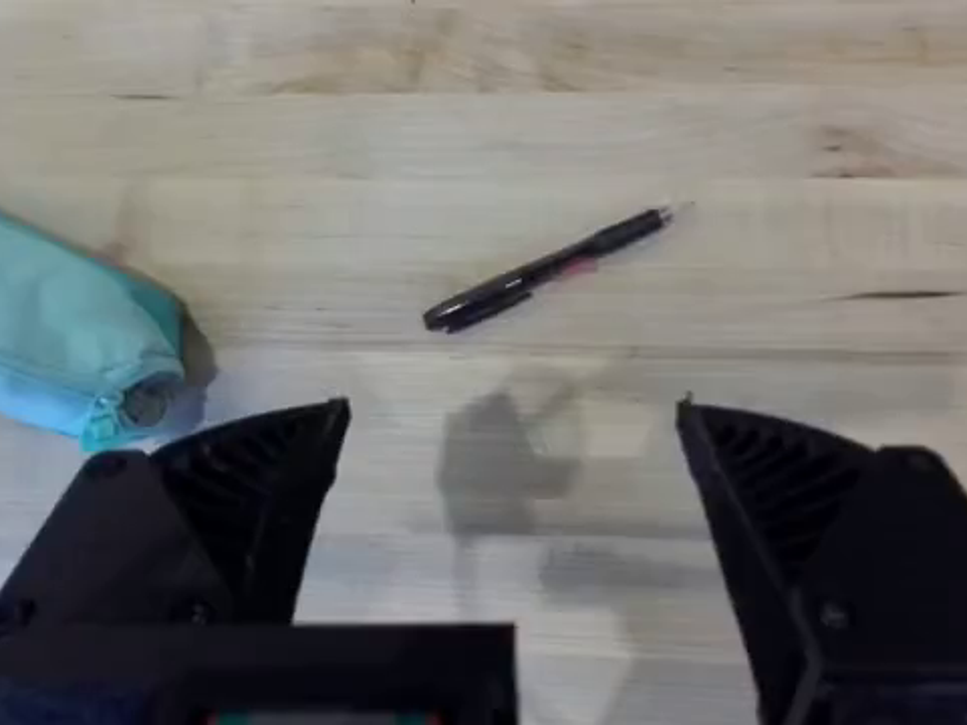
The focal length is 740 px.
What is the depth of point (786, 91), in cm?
37.1
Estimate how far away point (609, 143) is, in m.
0.377
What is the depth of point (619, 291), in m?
0.371
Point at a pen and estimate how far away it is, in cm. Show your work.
Pixel: (546, 270)
Edges: (428, 327), (674, 212)
Span in pixels = sqrt((674 - 428)^2 + (327 - 212)^2) = 272 px
Real span ≈ 13.5 cm
Distance from the camera = focal length * real span / span in pixels = 740 * 13.5 / 272 = 36.7 cm
